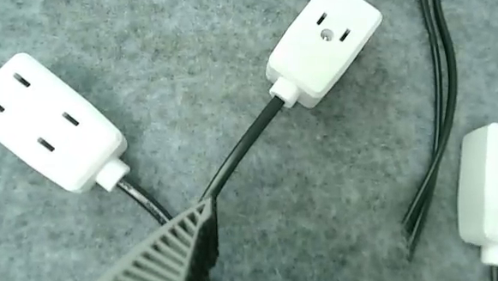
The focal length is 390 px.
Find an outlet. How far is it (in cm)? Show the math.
Location: (39, 118)
Edge pixels: (27, 163), (81, 96)
Apparent size = sqrt((81 - 27)^2 + (163 - 96)^2) = 86 px
Real size: about 2.5 cm
Distance from the camera = focal length * real size / apparent size = 390 * 2.5 / 86 = 11.3 cm
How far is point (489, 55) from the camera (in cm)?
15.6
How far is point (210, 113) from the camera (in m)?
0.137
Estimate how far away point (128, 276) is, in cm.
8.6
